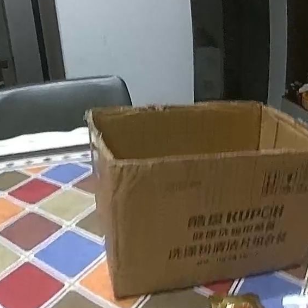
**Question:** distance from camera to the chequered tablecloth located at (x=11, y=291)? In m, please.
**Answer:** The camera sees the chequered tablecloth located at (x=11, y=291) at a depth of 0.309 m.

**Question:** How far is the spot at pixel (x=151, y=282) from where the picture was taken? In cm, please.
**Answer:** Seen from the camera, the spot at pixel (x=151, y=282) lies at a depth of 30.9 cm.

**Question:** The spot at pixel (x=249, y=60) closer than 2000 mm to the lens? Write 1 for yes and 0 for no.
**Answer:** 0

